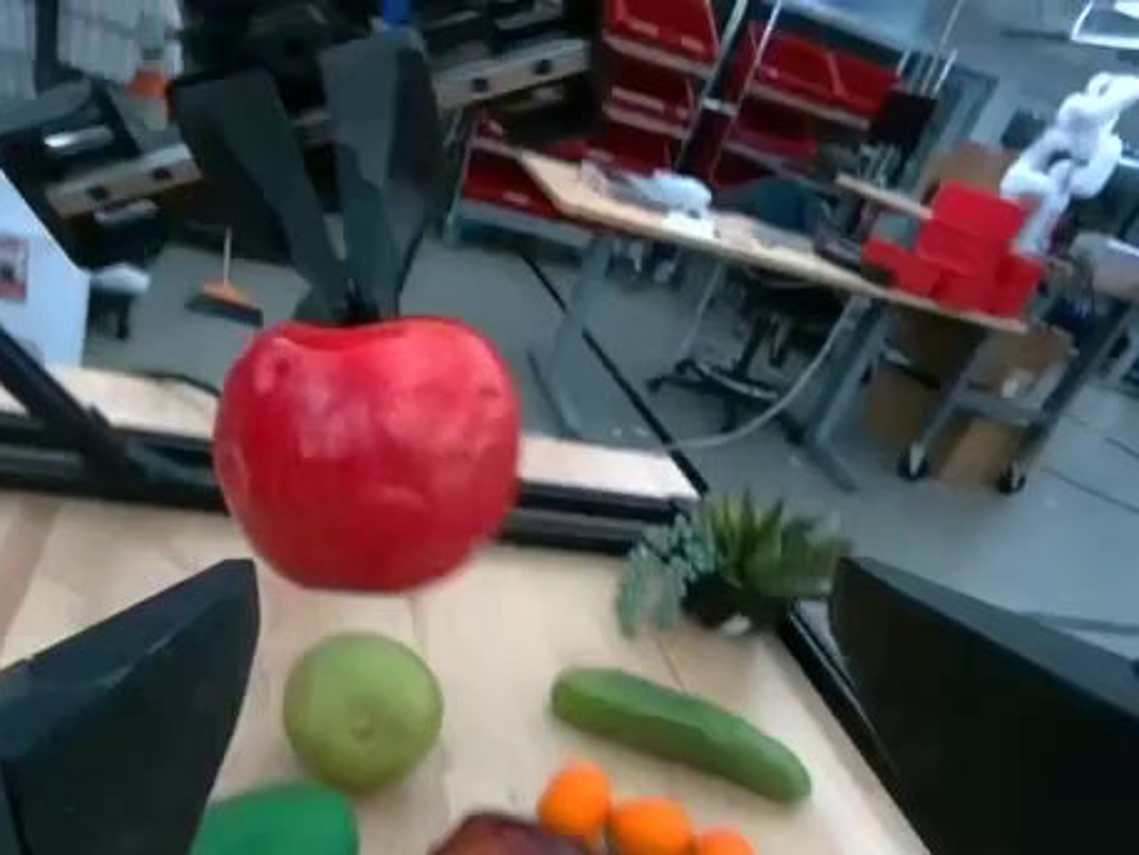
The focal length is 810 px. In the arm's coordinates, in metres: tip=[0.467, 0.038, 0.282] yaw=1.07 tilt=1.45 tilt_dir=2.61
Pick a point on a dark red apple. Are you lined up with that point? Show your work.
Dark red apple: at (366, 426)
Spot straight below the gripper: below the picture
Offset right in the picture ~ -0.029 m
Offset up in the picture ~ 0.069 m
Picture right, in the arm's axes = (cos(yaw), sin(yaw)) = (cos(1.07), sin(1.07)) = (0.480, 0.877)
Picture up, in the arm's axes = (-sin(yaw), cos(yaw)) = (-0.877, 0.480)
Move = offset right * picture right + offset up * picture up = -0.029 * (0.480, 0.877) + 0.069 * (-0.877, 0.480) = (-0.074, 0.008) m
Goal = tip + move = (0.467, 0.038) + (-0.074, 0.008) = (0.393, 0.046) m
Length of the move = sqrt((-0.074)**2 + 0.008**2) = 0.074 m
Lined up (within 0.02 m)? 0.074 >= 0.02, so no
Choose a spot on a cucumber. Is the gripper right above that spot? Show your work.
Cucumber: at (647, 717)
Spot straight below the gripper: below the picture
Offset right in the picture ~ 0.165 m
Offset up in the picture ~ 0.258 m
Picture right, in the arm's axes = (cos(yaw), sin(yaw)) = (cos(1.07), sin(1.07)) = (0.480, 0.877)
Picture up, in the arm's axes = (-sin(yaw), cos(yaw)) = (-0.877, 0.480)
Move = offset right * picture right + offset up * picture up = 0.165 * (0.480, 0.877) + 0.258 * (-0.877, 0.480) = (-0.147, 0.269) m
Goal = tip + move = (0.467, 0.038) + (-0.147, 0.269) = (0.320, 0.307) m
Length of the move = sqrt((-0.147)**2 + 0.269**2) = 0.307 m
Lined up (within 0.02 m)? 0.307 >= 0.02, so no
